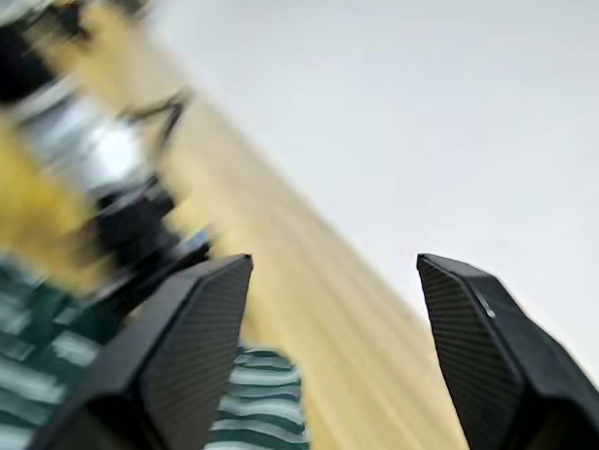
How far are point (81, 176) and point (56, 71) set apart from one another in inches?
3.78

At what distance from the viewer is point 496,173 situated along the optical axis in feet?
2.052

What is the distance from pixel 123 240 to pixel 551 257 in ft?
2.262

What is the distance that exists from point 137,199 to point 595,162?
0.747m

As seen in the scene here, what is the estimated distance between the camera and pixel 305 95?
817mm

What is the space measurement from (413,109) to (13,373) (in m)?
0.784

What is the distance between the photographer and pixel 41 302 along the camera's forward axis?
0.239 meters

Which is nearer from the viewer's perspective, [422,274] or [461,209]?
[422,274]

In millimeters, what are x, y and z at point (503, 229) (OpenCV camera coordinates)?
(417, 9, 603)

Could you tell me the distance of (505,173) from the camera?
617mm

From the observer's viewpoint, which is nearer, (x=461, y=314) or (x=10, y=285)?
(x=461, y=314)

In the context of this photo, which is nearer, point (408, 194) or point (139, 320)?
point (139, 320)

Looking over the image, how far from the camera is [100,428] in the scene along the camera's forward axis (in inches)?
1.84

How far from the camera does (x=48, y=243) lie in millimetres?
307

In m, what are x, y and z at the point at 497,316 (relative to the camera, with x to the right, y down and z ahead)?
(0.041, 0.019, 0.060)

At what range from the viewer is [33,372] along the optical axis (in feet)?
0.663

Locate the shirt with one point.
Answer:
(255, 409)

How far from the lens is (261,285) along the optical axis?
0.438 m
